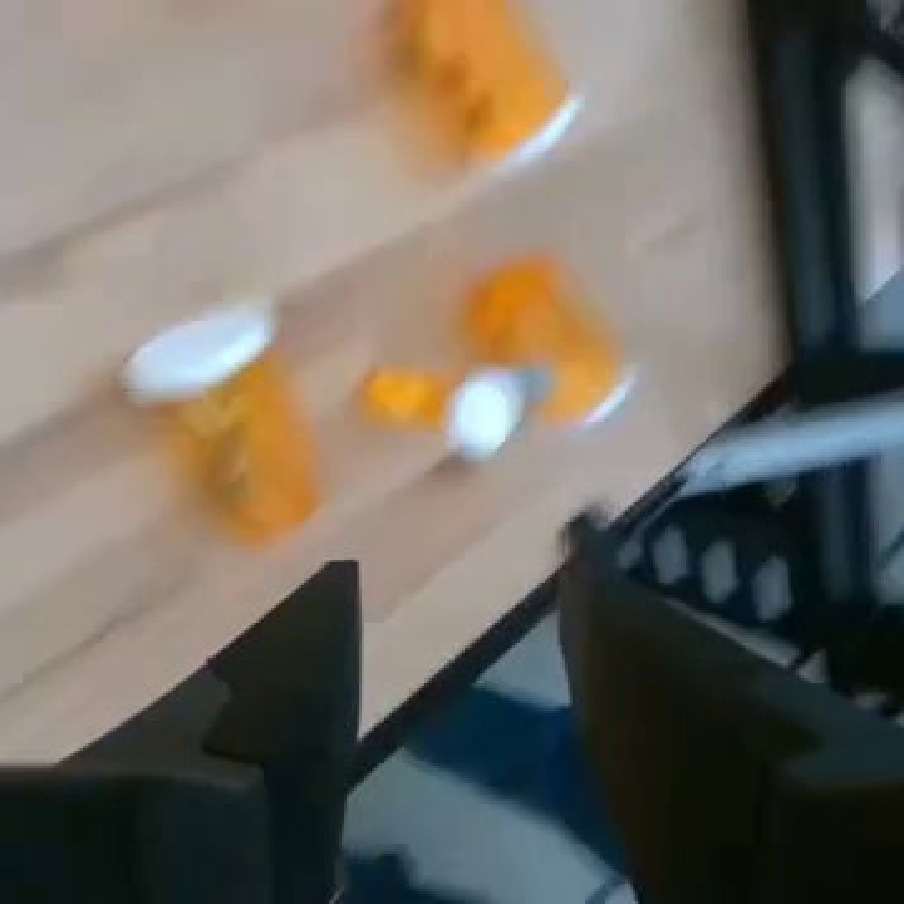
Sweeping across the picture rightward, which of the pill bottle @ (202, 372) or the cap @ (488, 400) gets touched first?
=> the pill bottle
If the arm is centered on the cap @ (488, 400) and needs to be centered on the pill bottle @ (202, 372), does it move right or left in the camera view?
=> left
